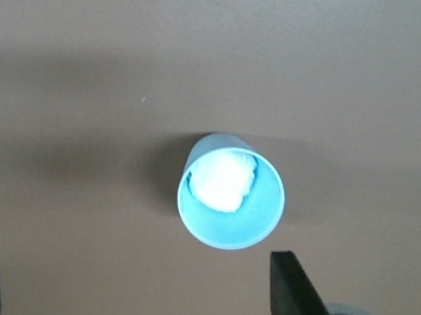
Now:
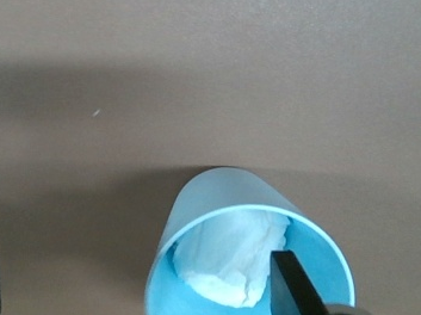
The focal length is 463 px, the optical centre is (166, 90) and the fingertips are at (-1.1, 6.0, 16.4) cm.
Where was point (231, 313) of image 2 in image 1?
[224, 214]
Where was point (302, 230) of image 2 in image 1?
[268, 168]
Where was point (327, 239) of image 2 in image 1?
[278, 178]
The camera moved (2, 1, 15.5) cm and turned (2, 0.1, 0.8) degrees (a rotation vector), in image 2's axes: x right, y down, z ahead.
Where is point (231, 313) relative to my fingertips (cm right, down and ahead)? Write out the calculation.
Same point in image 1: (224, 214)
Lens distortion: small
With the camera's turn undone = (224, 214) rotated by (-2, -0.1, -0.8) degrees = (226, 231)
Parallax in y = 231 - 313 = -82 px
Pixels from centre = 231 - 90 = 141 px
Depth = (focal length × move down - pixels from centre × move ahead) / parallax = (463 × 1 - 141 × 15.5) / (-82) = (463 - 2185.5) / (-82) = -1722.5 / (-82) = 21.0 cm
Right of the camera = (x - centre x) × depth / focal length = (231 - 166) × 21.0 / 463 = 2.9 cm
Down from the camera = (y - centre y) × depth / focal length = (313 - 90) × 21.0 / 463 = 10.1 cm
From the fingertips = (right, down, depth) - fingertips = (2.9, 10.1, 21.0) - (-1.1, 6.0, 16.4) = (4.0, 4.1, 4.6) cm
Would the fingertips close on that exact spot? no
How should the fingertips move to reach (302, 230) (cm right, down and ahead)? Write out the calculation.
Same point in image 1: (268, 168)
Lens distortion: small
With the camera's turn undone = (268, 168) rotated by (-2, -0.1, -0.8) degrees = (269, 183)
Parallax in y = 183 - 230 = -47 px
Pixels from centre = 183 - 90 = 93 px
Depth = (focal length × move down - pixels from centre × move ahead) / parallax = (463 × 1 - 93 × 15.5) / (-47) = (463 - 1441.5) / (-47) = -978.5 / (-47) = 20.8 cm
Right of the camera = (x - centre x) × depth / focal length = (302 - 166) × 20.8 / 463 = 6.1 cm
Down from the camera = (y - centre y) × depth / focal length = (230 - 90) × 20.8 / 463 = 6.3 cm
From the fingertips = (right, down, depth) - fingertips = (6.1, 6.3, 20.8) - (-1.1, 6.0, 16.4) = (7.2, 0.3, 4.4) cm
Would the fingertips close on that exact spot? no
